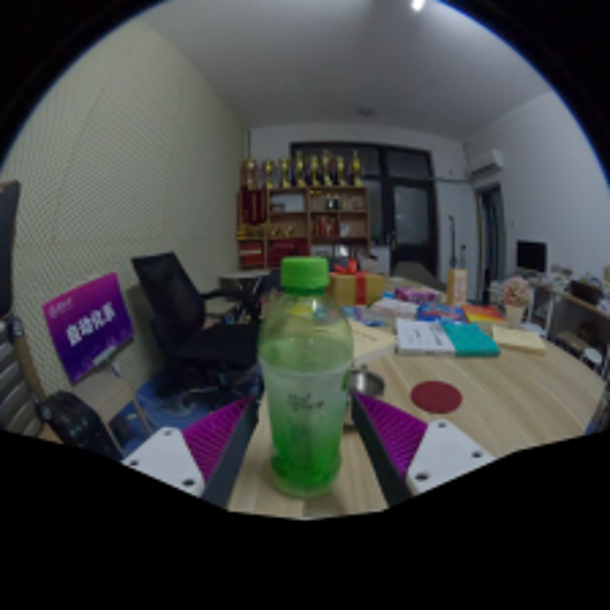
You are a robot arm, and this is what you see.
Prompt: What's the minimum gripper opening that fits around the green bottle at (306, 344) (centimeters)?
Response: ~5.0 centimeters

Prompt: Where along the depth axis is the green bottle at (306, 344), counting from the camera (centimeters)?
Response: ~13.0 centimeters

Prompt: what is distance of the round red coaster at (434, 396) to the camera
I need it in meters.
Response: ~0.313 meters

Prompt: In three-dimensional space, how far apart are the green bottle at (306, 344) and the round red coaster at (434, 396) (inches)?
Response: ~11.7 inches

